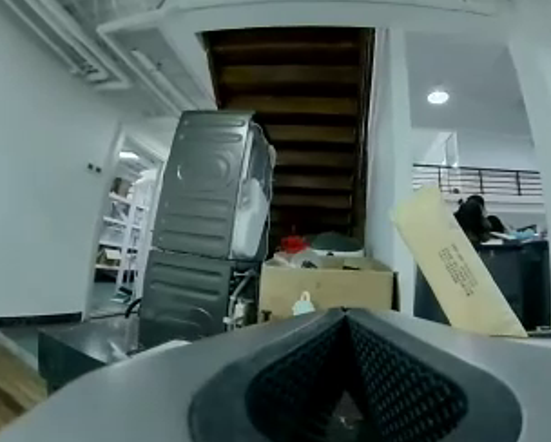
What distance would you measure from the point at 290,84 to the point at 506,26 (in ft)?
5.580

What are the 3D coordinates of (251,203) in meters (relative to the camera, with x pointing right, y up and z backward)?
(-0.145, 0.100, -1.631)

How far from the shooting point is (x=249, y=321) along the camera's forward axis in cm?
108.3

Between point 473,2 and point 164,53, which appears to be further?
point 164,53

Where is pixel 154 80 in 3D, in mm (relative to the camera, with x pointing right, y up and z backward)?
(-1235, 1310, -2438)

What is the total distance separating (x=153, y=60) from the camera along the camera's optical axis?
2208mm

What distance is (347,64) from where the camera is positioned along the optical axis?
1.910 metres

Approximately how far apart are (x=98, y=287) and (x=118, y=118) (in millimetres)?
2829

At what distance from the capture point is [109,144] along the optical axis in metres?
2.892

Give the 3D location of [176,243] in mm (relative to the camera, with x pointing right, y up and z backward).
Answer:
(-545, -131, -1537)

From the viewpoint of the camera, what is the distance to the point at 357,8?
4.312 feet

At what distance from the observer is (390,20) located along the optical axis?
1344mm

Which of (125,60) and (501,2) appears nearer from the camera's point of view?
(501,2)

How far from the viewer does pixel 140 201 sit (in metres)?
5.073

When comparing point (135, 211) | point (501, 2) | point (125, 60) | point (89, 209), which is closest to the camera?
point (501, 2)

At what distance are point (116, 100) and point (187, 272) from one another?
8.217ft

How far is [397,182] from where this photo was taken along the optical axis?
1263 mm

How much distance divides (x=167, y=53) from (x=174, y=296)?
207.3cm

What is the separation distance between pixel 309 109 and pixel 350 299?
5.664 ft

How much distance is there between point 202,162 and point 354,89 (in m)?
1.370

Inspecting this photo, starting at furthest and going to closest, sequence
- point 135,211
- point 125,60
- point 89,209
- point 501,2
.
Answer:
point 135,211
point 89,209
point 125,60
point 501,2

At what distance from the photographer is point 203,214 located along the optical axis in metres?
1.524

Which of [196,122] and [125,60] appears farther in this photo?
[125,60]
